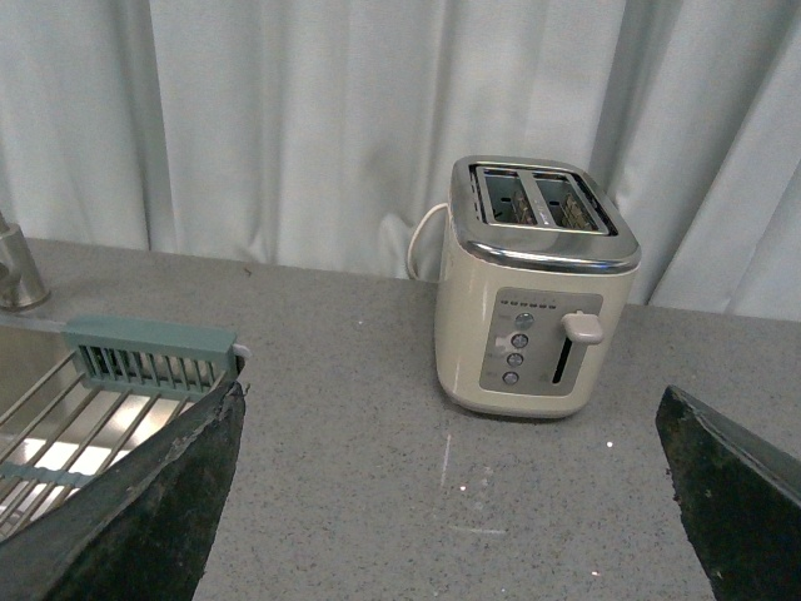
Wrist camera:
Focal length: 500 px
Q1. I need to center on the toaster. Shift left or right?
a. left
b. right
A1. b

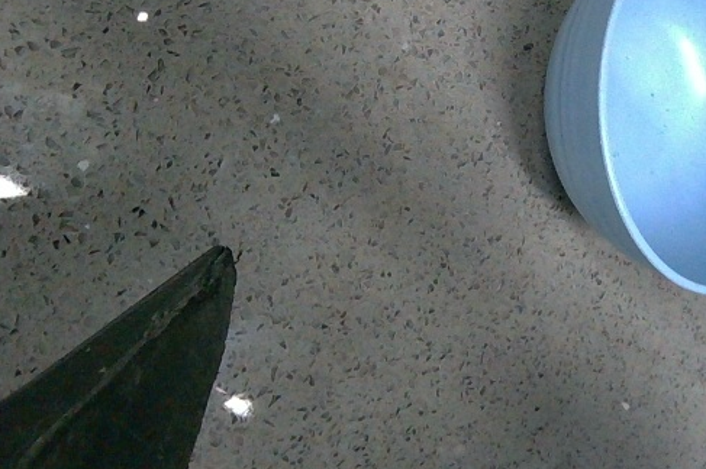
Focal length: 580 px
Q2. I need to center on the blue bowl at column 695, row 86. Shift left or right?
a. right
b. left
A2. a

